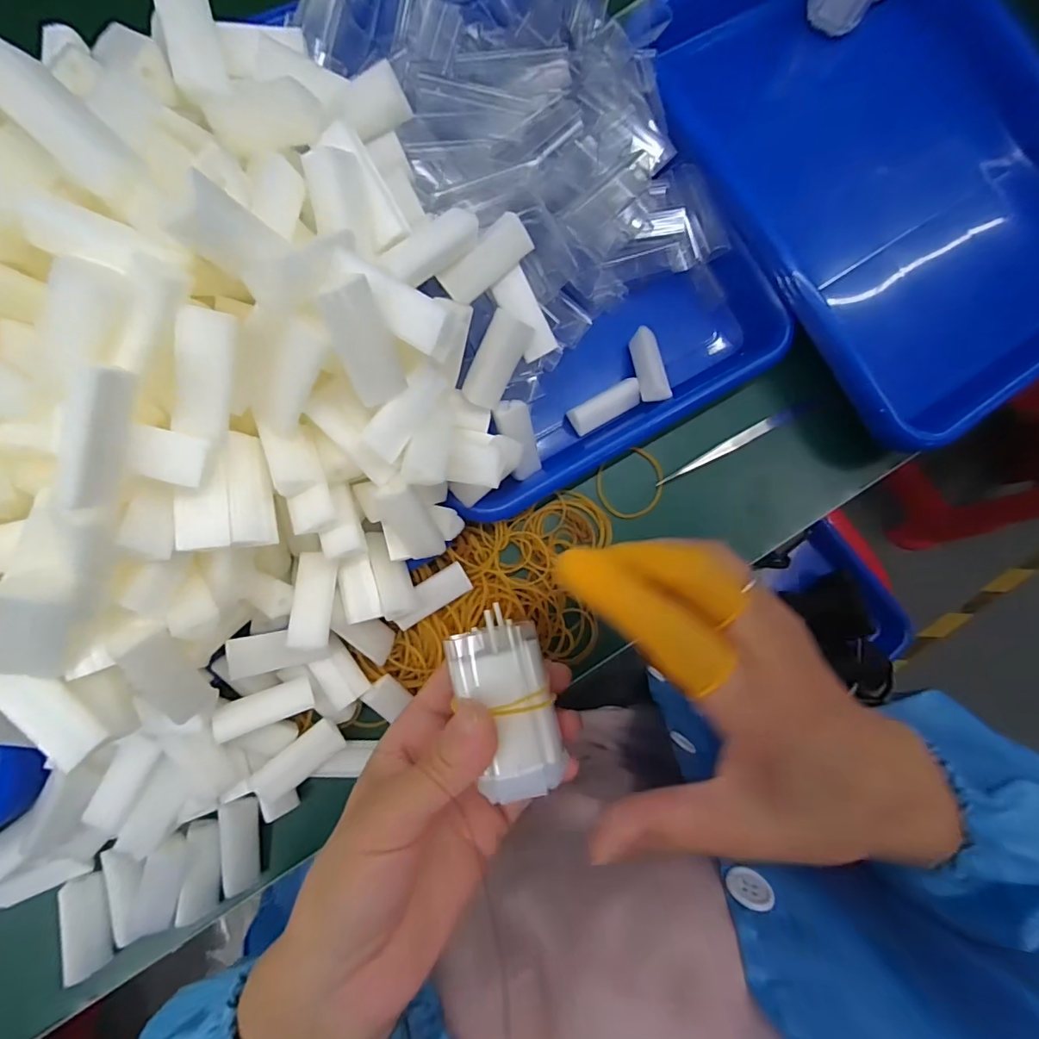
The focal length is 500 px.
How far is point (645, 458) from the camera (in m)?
0.322
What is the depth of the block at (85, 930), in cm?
26.0
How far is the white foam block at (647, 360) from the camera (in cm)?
31.2
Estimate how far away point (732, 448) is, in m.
0.325
